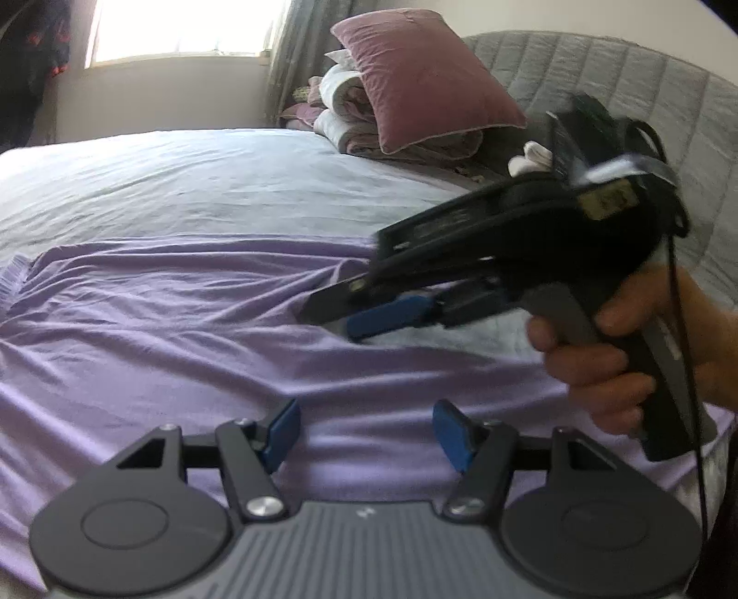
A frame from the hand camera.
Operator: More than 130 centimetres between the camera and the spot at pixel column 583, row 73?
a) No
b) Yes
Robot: a)
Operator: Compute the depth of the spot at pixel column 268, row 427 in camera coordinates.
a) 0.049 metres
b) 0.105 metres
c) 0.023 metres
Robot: b)
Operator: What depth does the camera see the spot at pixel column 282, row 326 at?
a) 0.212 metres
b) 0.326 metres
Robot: a)
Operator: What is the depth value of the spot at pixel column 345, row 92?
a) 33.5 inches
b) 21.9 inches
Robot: a)
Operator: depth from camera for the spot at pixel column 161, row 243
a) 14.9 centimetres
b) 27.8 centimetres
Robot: b)
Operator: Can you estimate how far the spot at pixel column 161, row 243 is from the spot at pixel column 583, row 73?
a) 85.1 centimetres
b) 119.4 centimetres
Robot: b)
